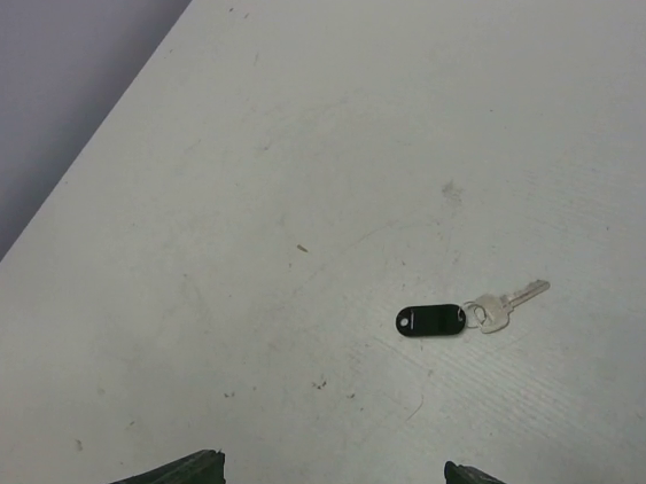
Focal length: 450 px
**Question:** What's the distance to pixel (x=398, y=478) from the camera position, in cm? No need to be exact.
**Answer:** 27 centimetres

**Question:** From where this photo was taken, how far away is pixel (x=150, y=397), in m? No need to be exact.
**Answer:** 0.38 metres

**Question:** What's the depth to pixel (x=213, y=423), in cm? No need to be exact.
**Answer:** 35 centimetres

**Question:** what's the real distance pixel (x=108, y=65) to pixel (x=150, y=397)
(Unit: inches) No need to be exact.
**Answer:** 18 inches

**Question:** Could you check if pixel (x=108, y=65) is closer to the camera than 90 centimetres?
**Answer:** Yes

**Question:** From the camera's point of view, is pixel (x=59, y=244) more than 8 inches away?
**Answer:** Yes

